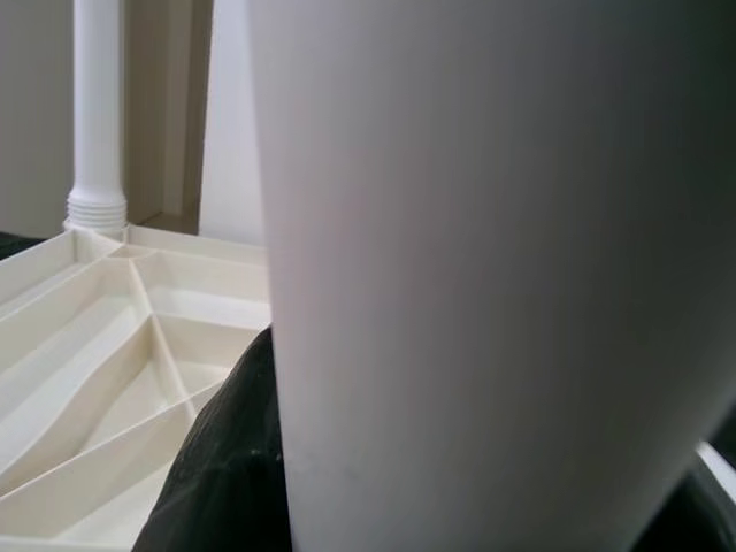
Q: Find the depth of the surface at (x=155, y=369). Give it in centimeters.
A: 28.2
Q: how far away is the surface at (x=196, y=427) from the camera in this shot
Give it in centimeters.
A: 7.2
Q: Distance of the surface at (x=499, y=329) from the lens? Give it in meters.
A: 0.051
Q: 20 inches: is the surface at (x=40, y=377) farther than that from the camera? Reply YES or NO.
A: NO
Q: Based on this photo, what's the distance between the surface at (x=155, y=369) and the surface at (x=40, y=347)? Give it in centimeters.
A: 7.0
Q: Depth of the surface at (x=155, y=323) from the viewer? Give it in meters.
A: 0.310
